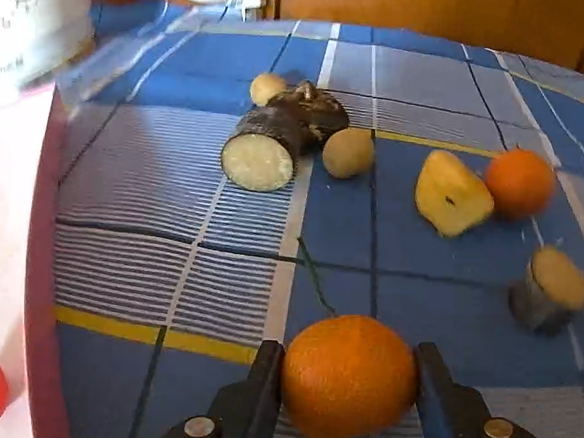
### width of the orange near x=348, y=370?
36 millimeters.

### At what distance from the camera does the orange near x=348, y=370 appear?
94 millimeters.

